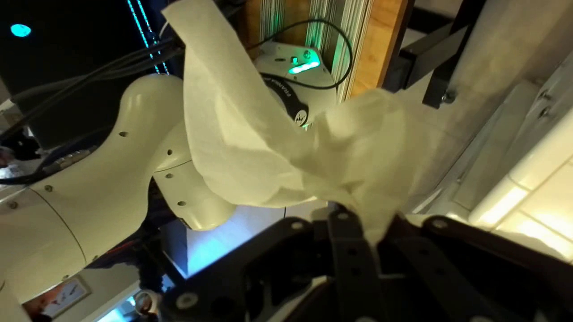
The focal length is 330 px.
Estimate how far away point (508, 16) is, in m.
1.218
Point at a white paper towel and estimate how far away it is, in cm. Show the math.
Pixel: (269, 164)
Endpoints: (184, 81), (406, 198)
Size in the image = sqrt((406 - 184)**2 + (198 - 81)**2) = 251 px
Physical size ~ 11.4 cm
Distance = focal length * physical size / size in the image = 330 * 11.4 / 251 = 15.0 cm
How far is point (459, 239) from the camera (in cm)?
11.1
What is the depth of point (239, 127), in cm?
15.6
